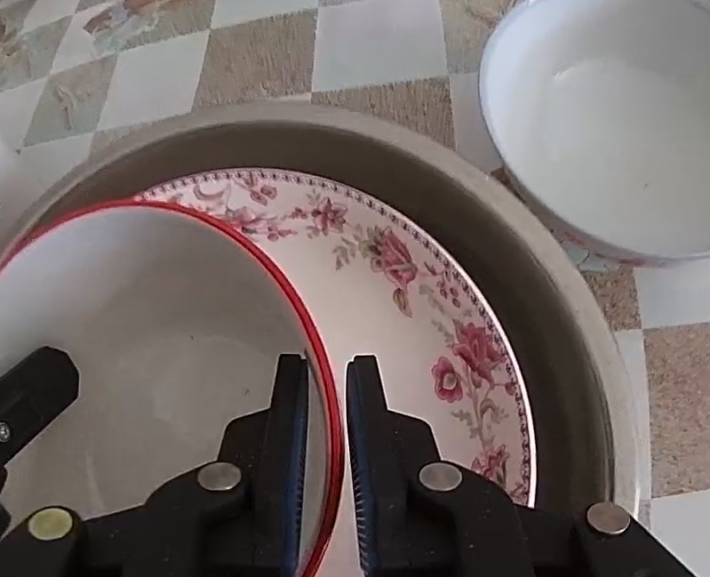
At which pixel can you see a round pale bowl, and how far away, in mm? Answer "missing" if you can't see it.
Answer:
(645, 134), 179 mm
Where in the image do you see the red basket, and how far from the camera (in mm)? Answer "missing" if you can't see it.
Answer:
missing
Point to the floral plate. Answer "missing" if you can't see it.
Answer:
(396, 294)
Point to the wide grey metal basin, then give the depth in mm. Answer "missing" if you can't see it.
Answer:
(538, 241), 141 mm
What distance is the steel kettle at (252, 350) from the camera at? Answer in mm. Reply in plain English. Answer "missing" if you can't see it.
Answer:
missing
